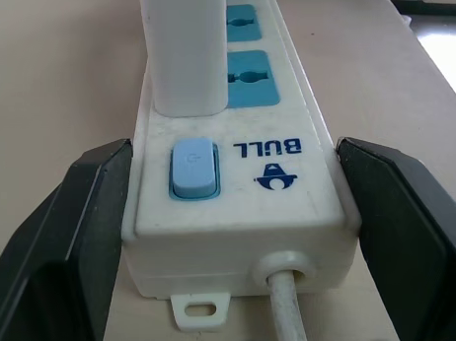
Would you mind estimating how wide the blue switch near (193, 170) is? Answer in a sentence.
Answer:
From the image, the width of the blue switch near (193, 170) is estimated at 0.5 inches.
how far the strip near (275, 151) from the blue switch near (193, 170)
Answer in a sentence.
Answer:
Between the strip near (275, 151) and the blue switch near (193, 170), the distance is 1.0 inches.
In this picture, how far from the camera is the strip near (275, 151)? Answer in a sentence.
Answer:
Measured from the camera, the strip near (275, 151) is 4.2 inches away.
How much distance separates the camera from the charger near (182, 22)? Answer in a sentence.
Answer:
The charger near (182, 22) appears at a camera distance of 4.0 inches.
